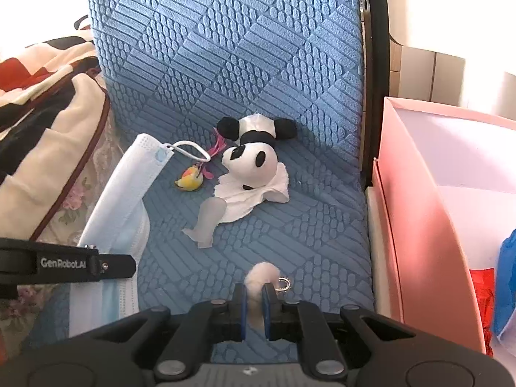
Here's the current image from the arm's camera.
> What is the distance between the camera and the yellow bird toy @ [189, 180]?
Roughly 361mm.
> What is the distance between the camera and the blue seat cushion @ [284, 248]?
Roughly 280mm.
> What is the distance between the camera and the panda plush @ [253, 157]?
Roughly 290mm.
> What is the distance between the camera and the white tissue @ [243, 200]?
Roughly 322mm.
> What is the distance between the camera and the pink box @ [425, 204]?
Roughly 154mm.
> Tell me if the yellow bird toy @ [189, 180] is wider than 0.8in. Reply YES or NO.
YES
